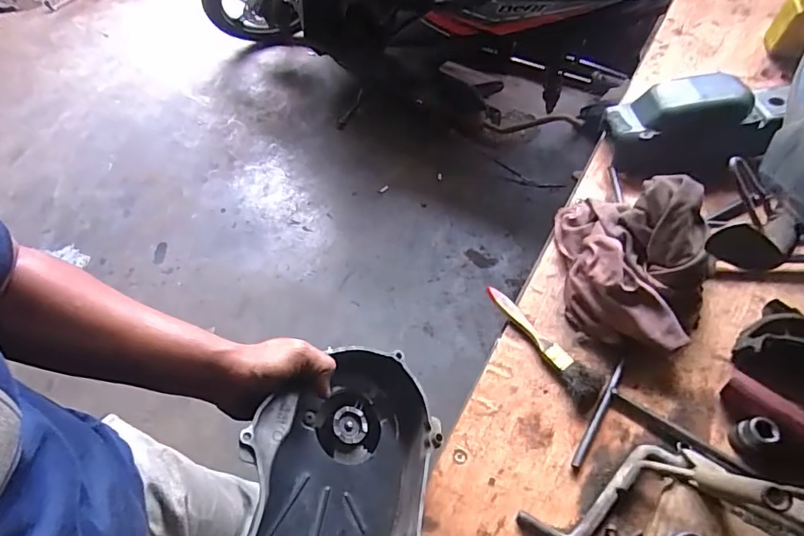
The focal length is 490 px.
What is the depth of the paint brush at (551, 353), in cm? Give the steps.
Edges: (489, 285), (589, 410)
True size parallel to the image plane ≈ 18.2 cm
Size in pixels = √((589 − 489)² + (410 − 285)²) = 160 px
Depth = focal length × true size ÷ size in pixels = 490 × 18.2 ÷ 160 = 55.7 cm
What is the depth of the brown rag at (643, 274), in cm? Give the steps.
Edges: (664, 175), (664, 351)
True size parallel to the image plane ≈ 20.4 cm
Size in pixels = 351 − 175 = 176 px
Depth = focal length × true size ÷ size in pixels = 490 × 20.4 ÷ 176 = 56.8 cm
